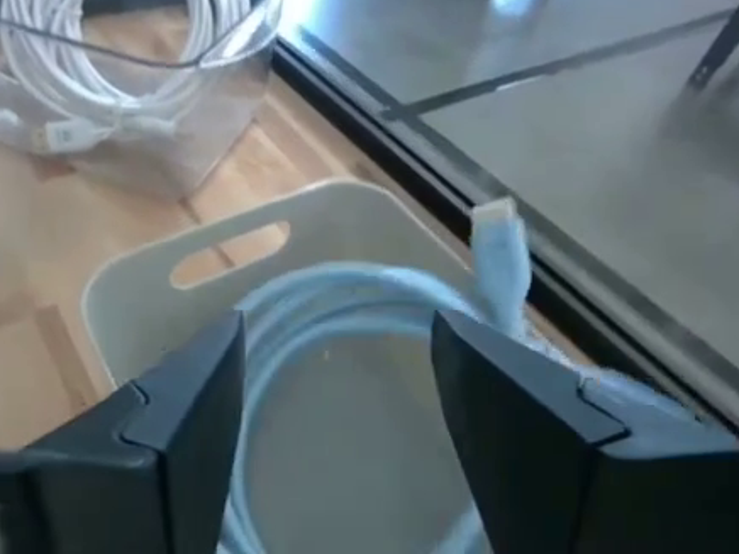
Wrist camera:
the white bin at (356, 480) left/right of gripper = right
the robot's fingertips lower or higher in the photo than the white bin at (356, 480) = higher
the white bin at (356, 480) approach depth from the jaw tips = 9.0 centimetres
